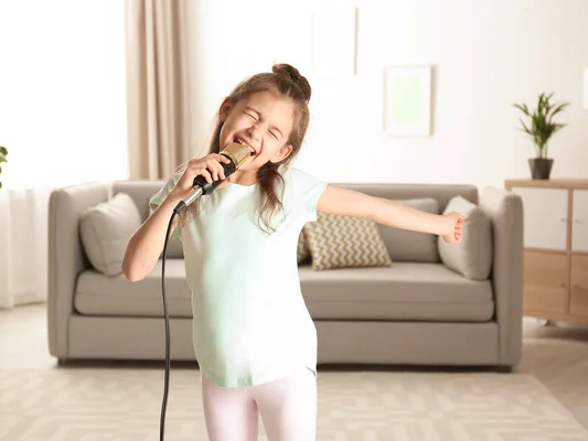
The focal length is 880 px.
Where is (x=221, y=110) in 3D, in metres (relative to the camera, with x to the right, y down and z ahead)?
(-0.12, -0.19, 1.48)

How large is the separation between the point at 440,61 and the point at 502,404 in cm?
274

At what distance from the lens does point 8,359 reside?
13.1 feet

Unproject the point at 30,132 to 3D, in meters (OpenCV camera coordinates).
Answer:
(-1.57, -0.52, 5.22)

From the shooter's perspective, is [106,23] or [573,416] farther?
[106,23]

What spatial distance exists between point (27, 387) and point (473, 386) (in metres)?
1.80

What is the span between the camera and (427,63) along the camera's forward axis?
18.0ft

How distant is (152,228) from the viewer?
1323 mm

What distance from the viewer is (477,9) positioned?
5.38 meters

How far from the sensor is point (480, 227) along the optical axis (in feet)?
12.3

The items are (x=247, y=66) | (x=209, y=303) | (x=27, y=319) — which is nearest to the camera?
(x=209, y=303)

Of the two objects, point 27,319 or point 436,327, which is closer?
point 436,327

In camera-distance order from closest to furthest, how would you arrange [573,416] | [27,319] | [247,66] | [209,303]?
1. [209,303]
2. [573,416]
3. [27,319]
4. [247,66]

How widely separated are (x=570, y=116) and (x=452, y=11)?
0.98 meters

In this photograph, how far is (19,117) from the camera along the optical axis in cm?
516

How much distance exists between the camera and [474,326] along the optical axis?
147 inches

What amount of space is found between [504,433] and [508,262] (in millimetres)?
940

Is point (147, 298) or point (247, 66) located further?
point (247, 66)

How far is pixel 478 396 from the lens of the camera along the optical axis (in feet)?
11.2

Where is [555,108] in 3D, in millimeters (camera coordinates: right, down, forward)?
(1570, -672, 5251)

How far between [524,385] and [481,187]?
2098 mm

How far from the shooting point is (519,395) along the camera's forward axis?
135 inches

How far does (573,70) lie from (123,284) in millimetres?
3027
